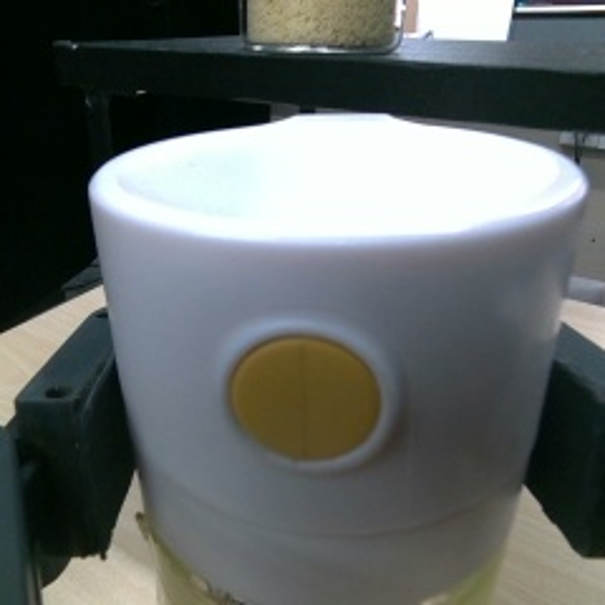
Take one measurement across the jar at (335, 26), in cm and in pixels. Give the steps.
Actual span: about 5.3 cm
Edge pixels: (243, 26), (397, 26)
Span in the image = 397 - 243 = 154 px
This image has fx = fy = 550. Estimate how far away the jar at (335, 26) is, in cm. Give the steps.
Distance = focal length * actual span / span in the image = 550 * 5.3 / 154 = 18.9 cm
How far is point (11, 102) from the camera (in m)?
1.188
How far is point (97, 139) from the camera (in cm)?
23.8
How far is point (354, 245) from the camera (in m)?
0.040
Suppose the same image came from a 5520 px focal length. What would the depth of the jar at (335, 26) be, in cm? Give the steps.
Distance = focal length * actual span / span in the image = 5520 * 5.3 / 154 = 190.0 cm
